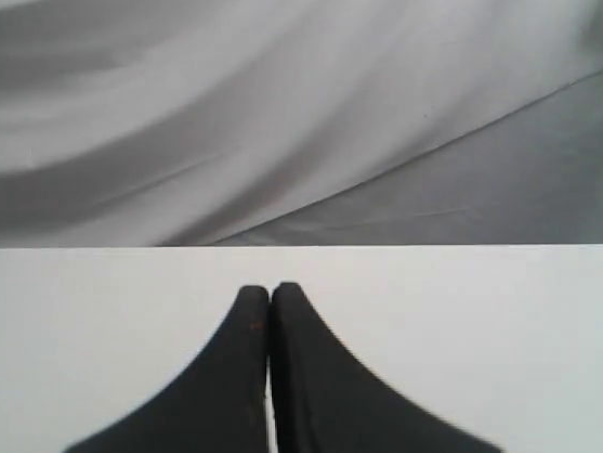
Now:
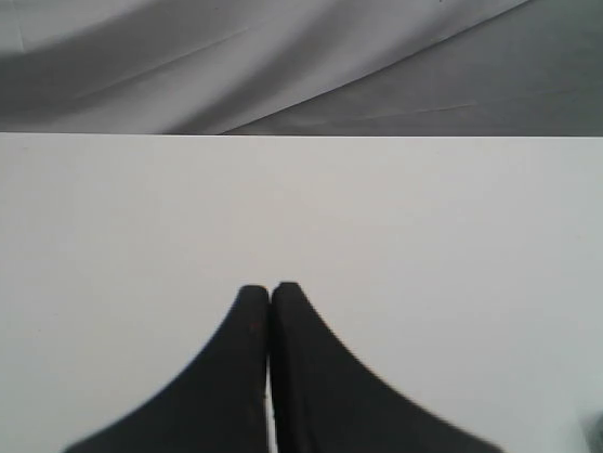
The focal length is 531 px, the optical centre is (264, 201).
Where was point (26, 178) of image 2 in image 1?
[26, 296]
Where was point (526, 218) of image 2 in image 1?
[527, 334]
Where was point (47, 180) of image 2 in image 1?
[47, 298]
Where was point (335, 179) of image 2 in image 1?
[334, 293]
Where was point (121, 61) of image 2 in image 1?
[125, 174]
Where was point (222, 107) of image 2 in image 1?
[222, 215]
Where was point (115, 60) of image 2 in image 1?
[119, 173]
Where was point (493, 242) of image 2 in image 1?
[496, 360]
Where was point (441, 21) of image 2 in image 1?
[429, 132]
